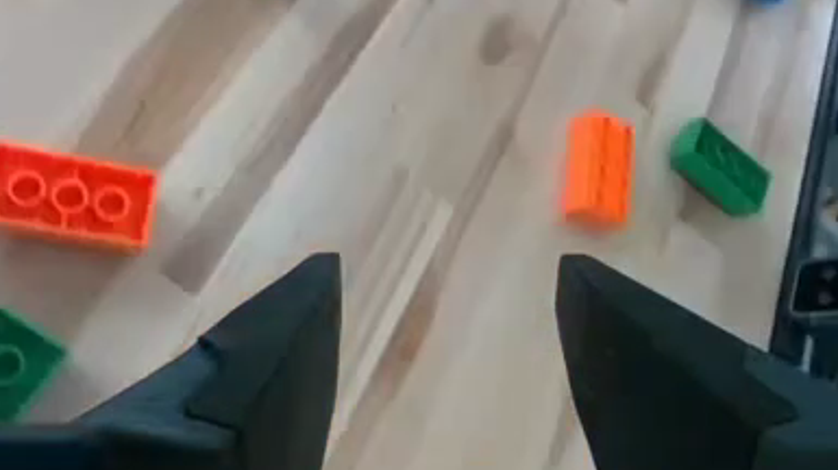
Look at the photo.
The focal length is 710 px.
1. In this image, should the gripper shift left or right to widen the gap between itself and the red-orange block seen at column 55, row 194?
right
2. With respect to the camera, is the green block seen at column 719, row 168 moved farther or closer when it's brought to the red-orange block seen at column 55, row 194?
closer
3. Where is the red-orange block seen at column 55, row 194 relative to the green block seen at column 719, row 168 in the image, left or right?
left
